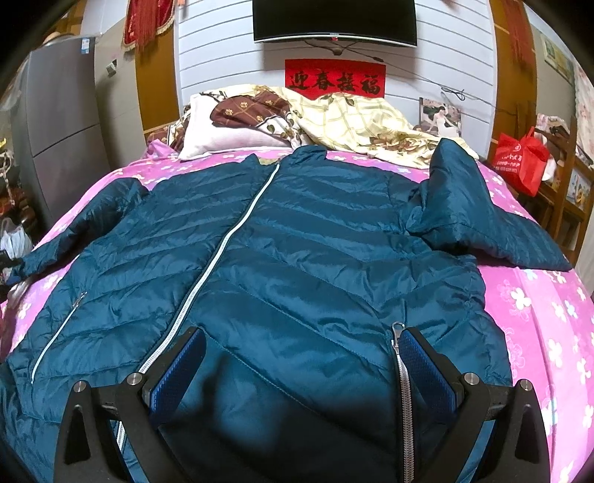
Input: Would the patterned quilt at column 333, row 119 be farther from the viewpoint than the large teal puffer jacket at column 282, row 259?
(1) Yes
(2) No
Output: 1
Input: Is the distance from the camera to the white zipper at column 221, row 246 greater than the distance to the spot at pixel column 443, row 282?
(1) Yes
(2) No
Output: 1
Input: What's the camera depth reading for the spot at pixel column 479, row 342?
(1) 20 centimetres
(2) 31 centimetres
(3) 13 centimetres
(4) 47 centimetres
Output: 3
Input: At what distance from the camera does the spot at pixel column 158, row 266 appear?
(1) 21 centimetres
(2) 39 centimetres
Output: 1
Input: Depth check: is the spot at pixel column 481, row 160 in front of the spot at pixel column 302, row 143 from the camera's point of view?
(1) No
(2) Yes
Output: 1
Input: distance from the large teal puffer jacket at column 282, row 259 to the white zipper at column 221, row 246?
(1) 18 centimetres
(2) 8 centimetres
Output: 2
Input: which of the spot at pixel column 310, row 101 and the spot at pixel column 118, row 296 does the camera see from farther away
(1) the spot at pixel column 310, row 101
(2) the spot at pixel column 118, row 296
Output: 1
